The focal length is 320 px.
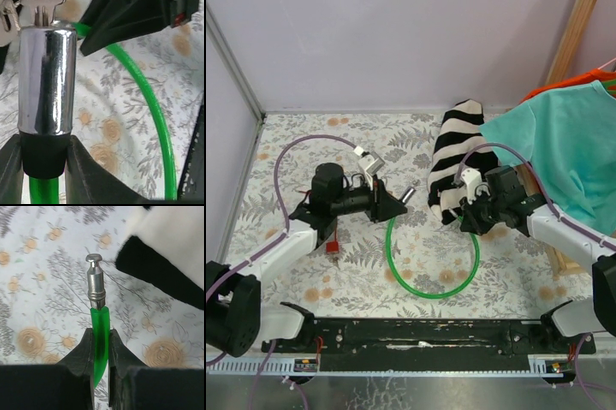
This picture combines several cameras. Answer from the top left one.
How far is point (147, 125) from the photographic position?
430mm

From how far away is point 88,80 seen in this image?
39.8 cm

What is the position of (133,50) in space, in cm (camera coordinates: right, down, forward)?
(4.2, -7.3, 46.6)

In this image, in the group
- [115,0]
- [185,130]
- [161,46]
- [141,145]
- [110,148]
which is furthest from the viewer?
[161,46]

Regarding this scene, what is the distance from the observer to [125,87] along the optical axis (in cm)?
43.0

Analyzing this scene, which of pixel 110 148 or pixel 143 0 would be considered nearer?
pixel 143 0

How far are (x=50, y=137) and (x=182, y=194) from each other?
13.39 inches

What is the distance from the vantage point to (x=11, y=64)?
1.123 ft

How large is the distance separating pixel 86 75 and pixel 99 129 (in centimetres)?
7.0

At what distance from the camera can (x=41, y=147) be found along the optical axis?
0.389ft

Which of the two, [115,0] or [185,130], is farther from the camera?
[185,130]

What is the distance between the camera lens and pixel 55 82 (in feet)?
0.394

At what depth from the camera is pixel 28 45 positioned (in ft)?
0.393

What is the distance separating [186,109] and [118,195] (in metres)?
0.422

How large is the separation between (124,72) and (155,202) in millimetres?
407

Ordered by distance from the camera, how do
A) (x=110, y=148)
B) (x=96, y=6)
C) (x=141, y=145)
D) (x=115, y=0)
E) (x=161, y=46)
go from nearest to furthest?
(x=115, y=0) < (x=96, y=6) < (x=110, y=148) < (x=141, y=145) < (x=161, y=46)

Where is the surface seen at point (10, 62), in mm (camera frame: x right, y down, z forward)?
(-101, -44, 342)

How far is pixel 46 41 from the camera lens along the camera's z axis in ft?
0.389

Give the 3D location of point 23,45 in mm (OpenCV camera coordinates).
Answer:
(-31, -22, 121)

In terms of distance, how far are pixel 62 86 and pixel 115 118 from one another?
0.926 ft

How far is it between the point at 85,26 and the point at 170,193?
206mm

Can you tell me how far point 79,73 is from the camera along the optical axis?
15.48 inches
